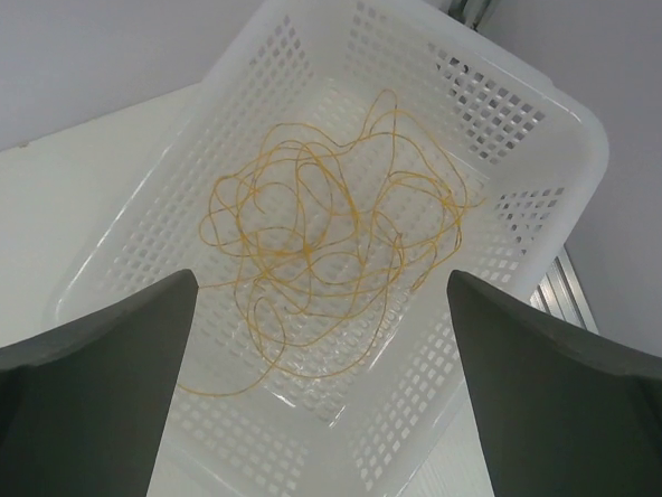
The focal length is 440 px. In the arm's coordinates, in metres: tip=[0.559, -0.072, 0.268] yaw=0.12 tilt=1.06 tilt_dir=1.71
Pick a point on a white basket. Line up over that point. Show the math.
White basket: at (337, 36)
Spot straight below the gripper: (336, 300)
Offset right in the image: about 0.004 m
Offset up in the image: about 0.227 m
Image right, in the arm's axes = (cos(yaw), sin(yaw)) = (cos(0.12), sin(0.12)) = (0.993, 0.120)
Image up, in the arm's axes = (-sin(yaw), cos(yaw)) = (-0.120, 0.993)
Move = offset right * image right + offset up * image up = 0.004 * (0.993, 0.120) + 0.227 * (-0.120, 0.993) = (-0.023, 0.226) m
Target = tip + move = (0.559, -0.072) + (-0.023, 0.226) = (0.536, 0.154) m
Length of the move = sqrt((-0.023)^2 + 0.226^2) = 0.227 m
Lined up before moving (within 0.02 m)? 0.227 >= 0.02, so no
